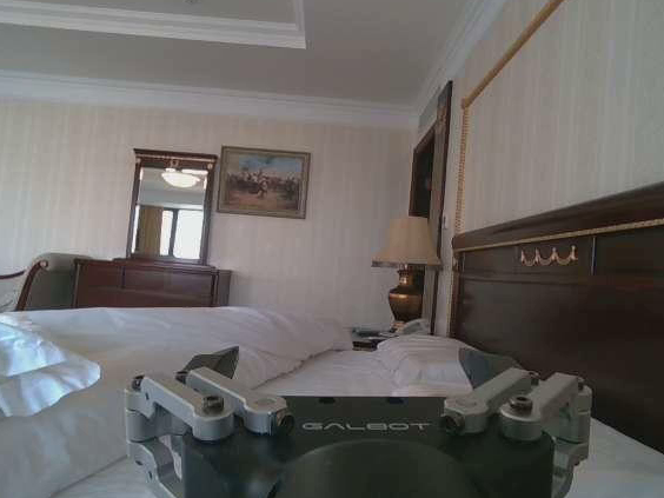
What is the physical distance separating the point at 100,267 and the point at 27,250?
959 millimetres

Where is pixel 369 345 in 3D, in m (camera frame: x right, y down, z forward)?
(0.184, 0.479, 2.291)

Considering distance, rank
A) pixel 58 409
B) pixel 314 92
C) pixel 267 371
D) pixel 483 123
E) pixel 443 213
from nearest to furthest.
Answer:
1. pixel 58 409
2. pixel 267 371
3. pixel 483 123
4. pixel 443 213
5. pixel 314 92

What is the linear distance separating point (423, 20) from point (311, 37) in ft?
2.396

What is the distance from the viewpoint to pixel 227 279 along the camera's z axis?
3907 mm

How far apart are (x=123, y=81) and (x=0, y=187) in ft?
4.669

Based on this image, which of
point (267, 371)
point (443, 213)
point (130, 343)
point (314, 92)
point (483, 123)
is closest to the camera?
point (130, 343)

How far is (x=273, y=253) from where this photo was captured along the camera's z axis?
13.200ft

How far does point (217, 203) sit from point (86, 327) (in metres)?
3.086

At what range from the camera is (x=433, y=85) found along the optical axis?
11.278ft

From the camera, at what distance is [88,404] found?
0.769 meters

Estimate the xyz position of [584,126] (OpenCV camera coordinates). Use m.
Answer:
(0.732, -0.355, 1.336)

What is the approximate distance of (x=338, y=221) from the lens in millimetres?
4047

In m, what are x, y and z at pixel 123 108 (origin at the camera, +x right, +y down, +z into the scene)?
(-1.845, -1.239, 4.041)

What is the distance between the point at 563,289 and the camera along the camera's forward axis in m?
1.306

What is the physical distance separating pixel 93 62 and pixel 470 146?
3.044 metres

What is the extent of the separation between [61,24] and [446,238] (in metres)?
2.919

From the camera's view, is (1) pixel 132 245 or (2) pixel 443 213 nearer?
(2) pixel 443 213

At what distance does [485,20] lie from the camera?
7.822 ft

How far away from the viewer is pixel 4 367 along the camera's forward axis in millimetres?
671

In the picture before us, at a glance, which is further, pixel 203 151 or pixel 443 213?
pixel 203 151

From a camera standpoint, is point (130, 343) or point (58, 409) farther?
point (130, 343)

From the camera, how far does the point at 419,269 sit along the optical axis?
284.8 cm
